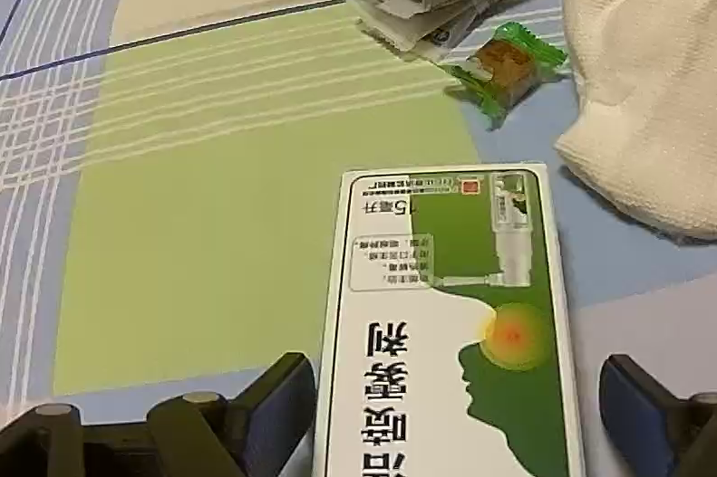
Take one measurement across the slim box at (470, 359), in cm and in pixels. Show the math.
Real size ≈ 5.4 cm
Opposite edges: (321, 370), (570, 353)
Apparent size = sqrt((570 - 321)^2 + (370 - 353)^2) = 250 px
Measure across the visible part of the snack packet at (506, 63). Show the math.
Real size ≈ 2.4 cm
Opposite edges: (486, 41), (531, 90)
Apparent size = sqrt((531 - 486)^2 + (90 - 41)^2) = 67 px
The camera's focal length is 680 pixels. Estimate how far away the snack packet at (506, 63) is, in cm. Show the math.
Depth = focal length * real size / apparent size = 680 * 2.4 / 67 = 24.4 cm
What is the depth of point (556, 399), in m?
0.136
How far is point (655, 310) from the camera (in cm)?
18.9
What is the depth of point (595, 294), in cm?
19.3
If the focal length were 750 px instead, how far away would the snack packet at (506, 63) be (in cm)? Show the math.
Depth = focal length * real size / apparent size = 750 * 2.4 / 67 = 26.9 cm
